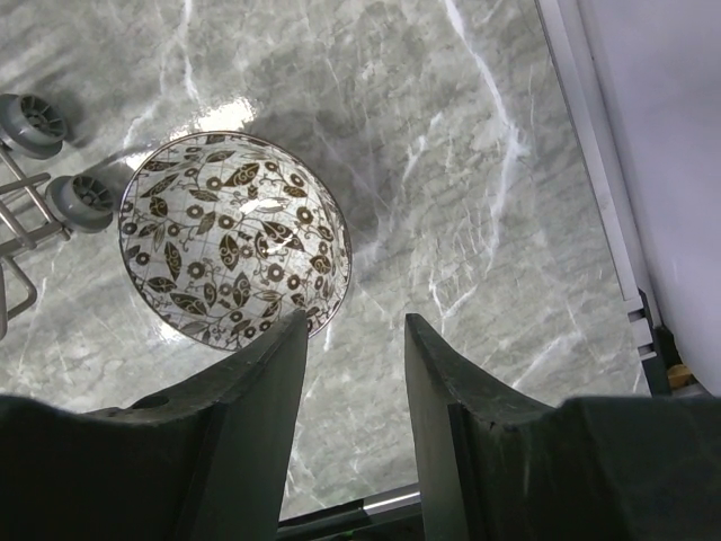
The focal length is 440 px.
the leaf-painted bowl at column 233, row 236 lateral position vs fingertips: Left: 8 cm.
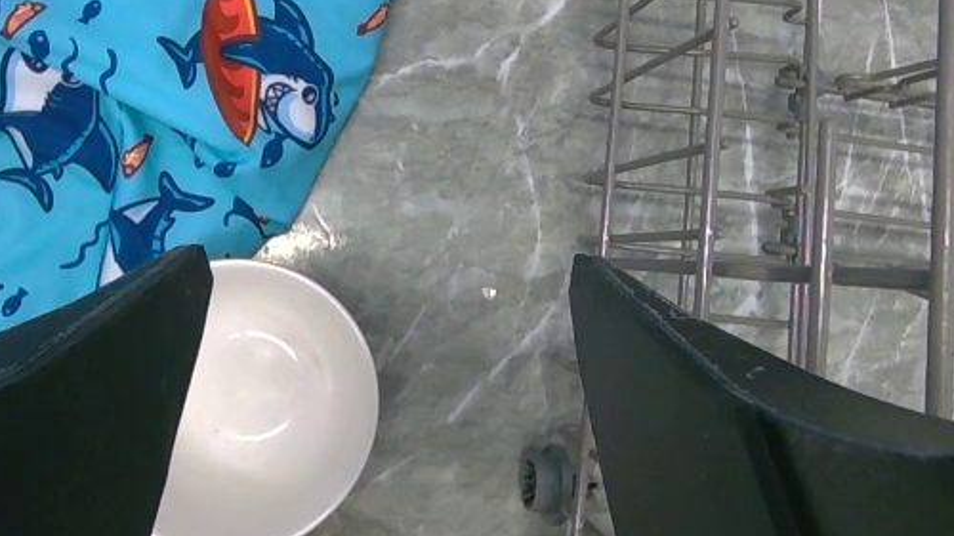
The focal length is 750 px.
the shark-print cloth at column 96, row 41 lateral position vs fingertips: Left: 13 cm.
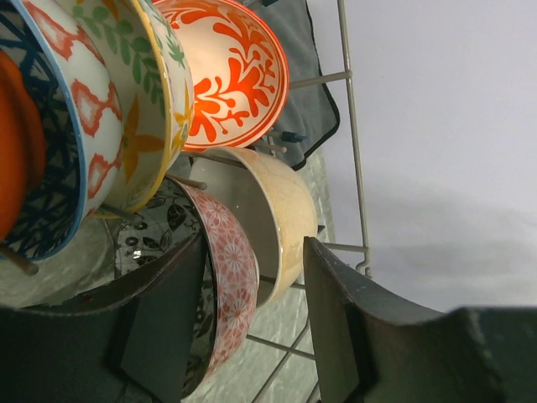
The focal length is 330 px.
the orange-patterned bowl at column 236, row 56 lateral position vs fingertips: Left: 2 cm.
